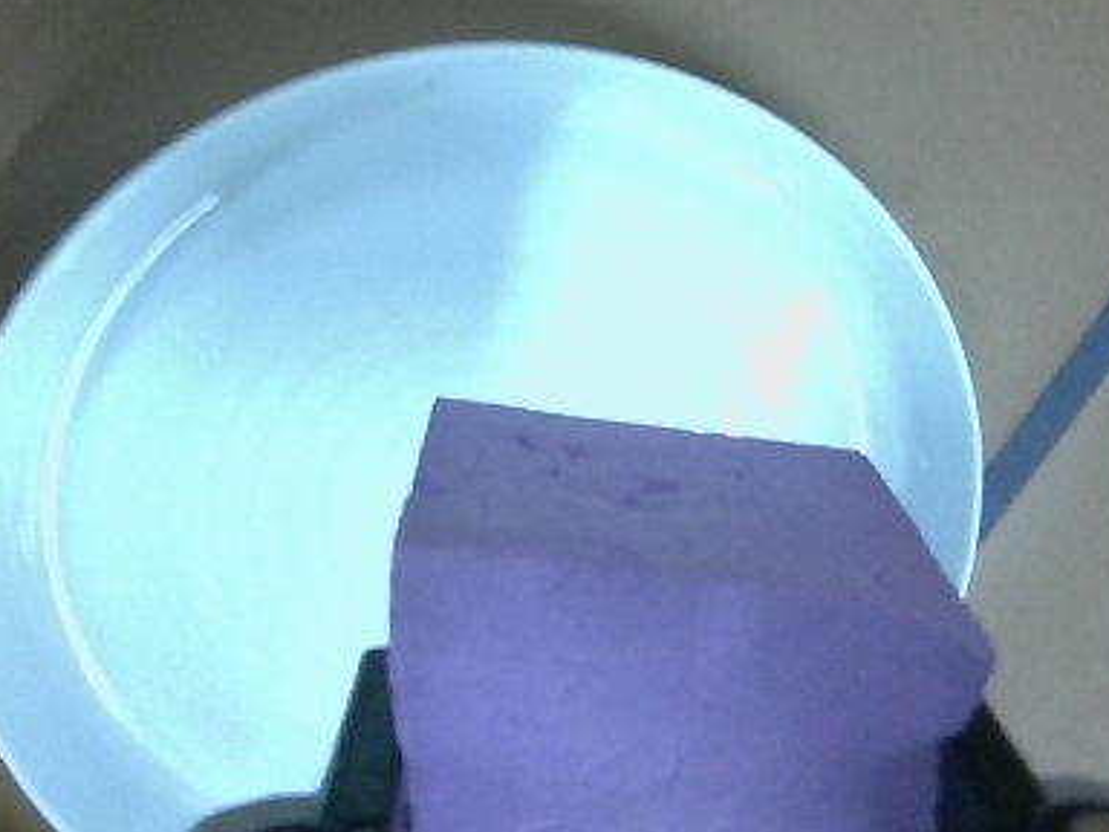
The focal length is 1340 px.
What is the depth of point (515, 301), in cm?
24.9
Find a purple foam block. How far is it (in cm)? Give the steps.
Position in the image: (691, 657)
Endpoints: (391, 663), (992, 663)
Size in the image = 992 - 391 = 601 px
Physical size ≈ 5.8 cm
Depth = focal length × physical size / size in the image = 1340 × 5.8 / 601 = 12.9 cm
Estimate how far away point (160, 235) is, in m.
0.229
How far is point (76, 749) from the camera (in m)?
0.246
